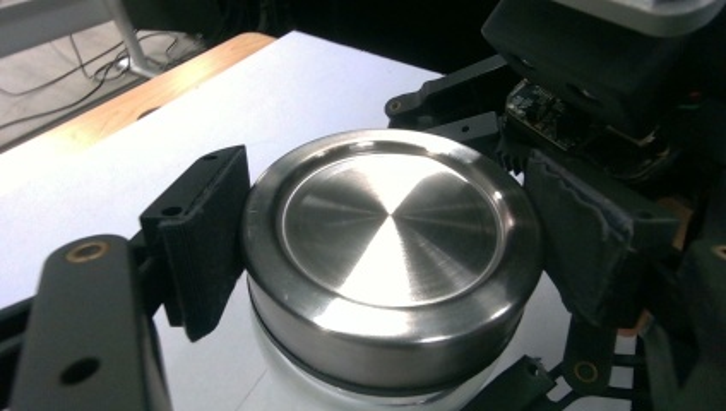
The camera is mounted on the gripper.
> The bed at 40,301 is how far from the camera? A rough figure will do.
I don't see the bed anywhere in the frame.
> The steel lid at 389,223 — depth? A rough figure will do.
Roughly 9 cm.
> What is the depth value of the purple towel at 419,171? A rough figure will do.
The camera can't see the purple towel from here.
